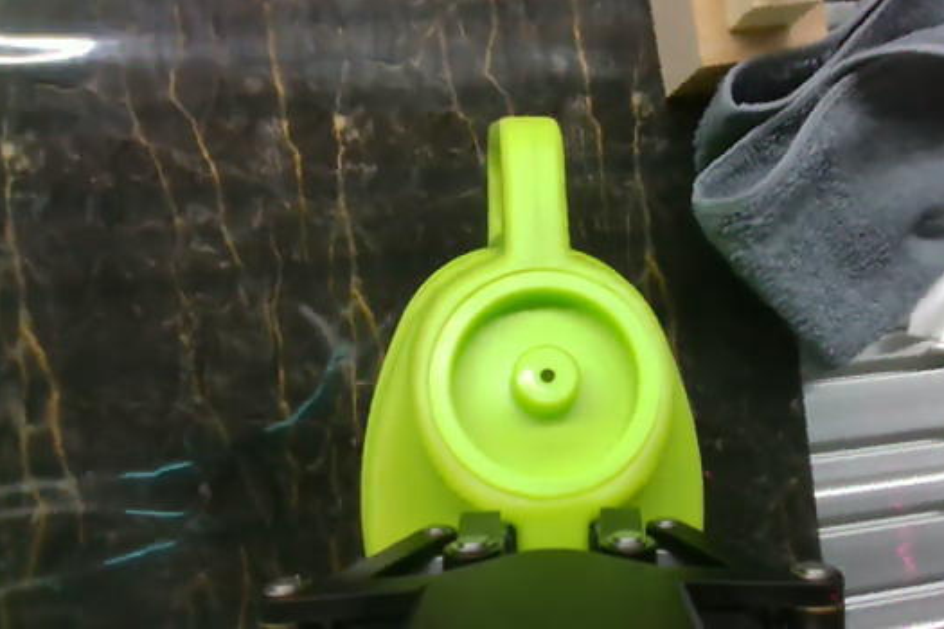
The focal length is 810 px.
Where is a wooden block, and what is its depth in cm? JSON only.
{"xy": [703, 47], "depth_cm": 36.0}
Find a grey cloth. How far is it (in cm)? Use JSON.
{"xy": [878, 133], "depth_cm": 39.2}
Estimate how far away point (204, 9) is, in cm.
39.2
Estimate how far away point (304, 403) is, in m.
0.39
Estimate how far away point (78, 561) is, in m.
0.37
